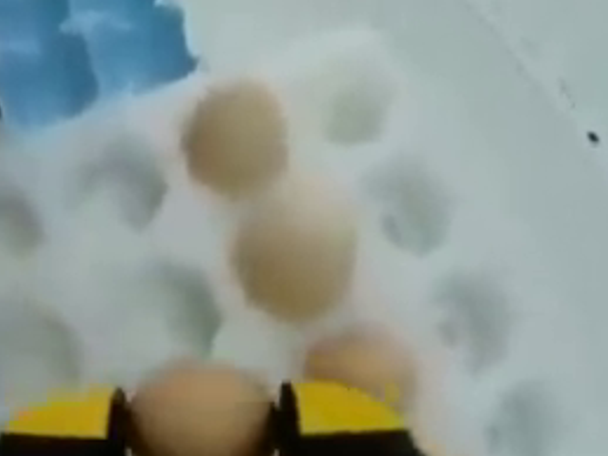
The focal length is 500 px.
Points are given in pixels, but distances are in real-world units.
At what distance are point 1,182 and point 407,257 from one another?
0.163m

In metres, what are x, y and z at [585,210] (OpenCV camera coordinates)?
(0.168, -0.004, 0.258)

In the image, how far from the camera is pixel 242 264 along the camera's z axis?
17.3 centimetres

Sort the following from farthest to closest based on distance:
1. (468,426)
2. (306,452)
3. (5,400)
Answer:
(468,426)
(5,400)
(306,452)

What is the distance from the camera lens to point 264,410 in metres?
0.107

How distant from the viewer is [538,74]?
29.5 centimetres

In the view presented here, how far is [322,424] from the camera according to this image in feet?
0.309

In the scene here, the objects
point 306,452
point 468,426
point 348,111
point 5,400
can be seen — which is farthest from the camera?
point 348,111

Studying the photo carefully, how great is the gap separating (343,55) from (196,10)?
0.314ft

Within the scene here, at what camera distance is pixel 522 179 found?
25.6 centimetres

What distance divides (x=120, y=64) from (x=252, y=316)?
0.127 meters

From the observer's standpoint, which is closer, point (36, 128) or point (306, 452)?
point (306, 452)

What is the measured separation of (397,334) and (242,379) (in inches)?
3.09

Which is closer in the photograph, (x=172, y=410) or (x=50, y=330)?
(x=172, y=410)

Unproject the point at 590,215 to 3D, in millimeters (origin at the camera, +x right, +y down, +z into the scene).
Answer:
(171, -1, 258)

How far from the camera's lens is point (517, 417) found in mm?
178

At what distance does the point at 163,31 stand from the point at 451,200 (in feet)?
0.508

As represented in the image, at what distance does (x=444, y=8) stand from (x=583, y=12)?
0.507ft

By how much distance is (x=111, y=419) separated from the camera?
0.304ft

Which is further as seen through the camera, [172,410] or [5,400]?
[5,400]

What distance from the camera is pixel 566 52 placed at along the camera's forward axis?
313 millimetres

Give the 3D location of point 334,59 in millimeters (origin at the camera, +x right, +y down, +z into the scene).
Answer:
(16, -77, 222)

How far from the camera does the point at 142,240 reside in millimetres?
173
